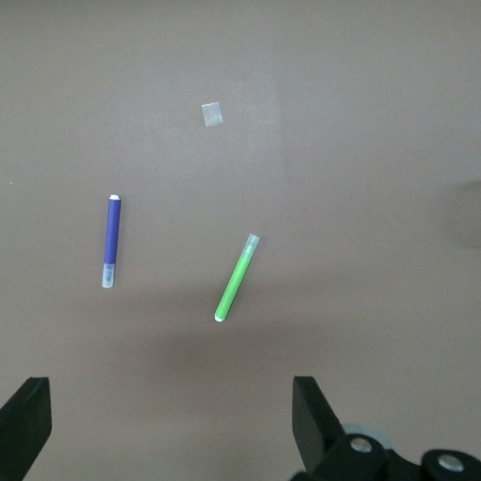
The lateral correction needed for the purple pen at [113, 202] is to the left.
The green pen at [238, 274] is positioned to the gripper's right.
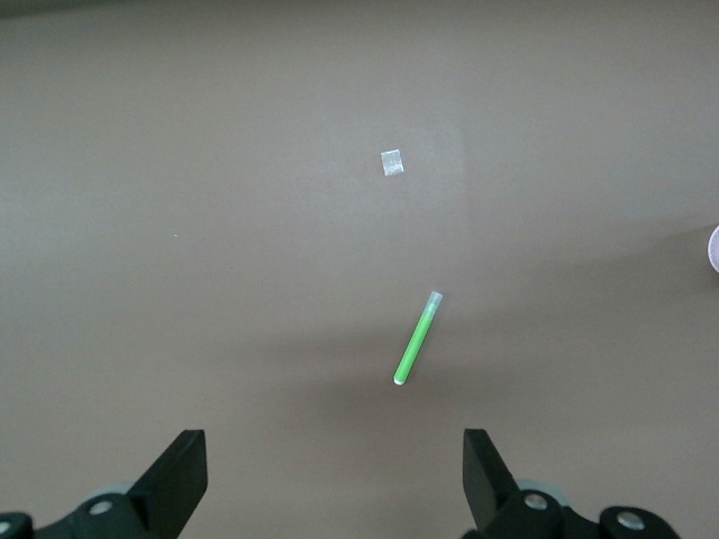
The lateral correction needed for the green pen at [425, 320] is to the right.
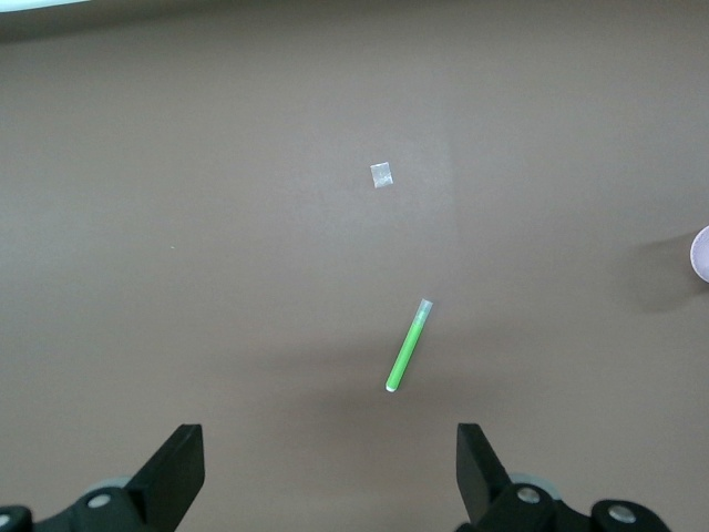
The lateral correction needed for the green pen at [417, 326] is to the right.
